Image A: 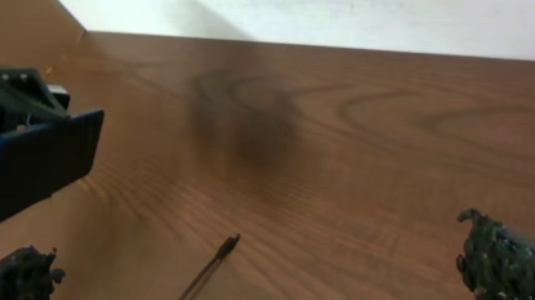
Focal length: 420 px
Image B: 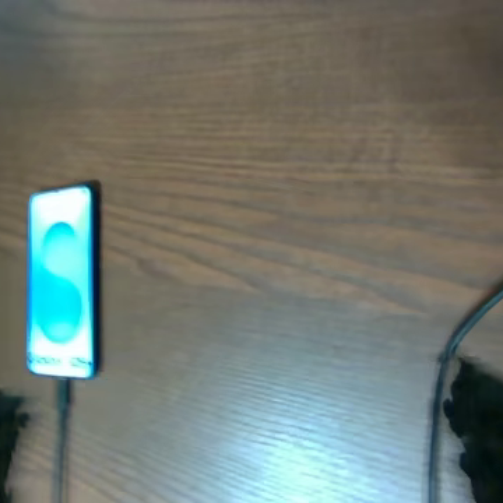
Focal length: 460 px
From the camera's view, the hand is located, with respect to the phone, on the right.
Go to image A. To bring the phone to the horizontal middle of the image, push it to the right.
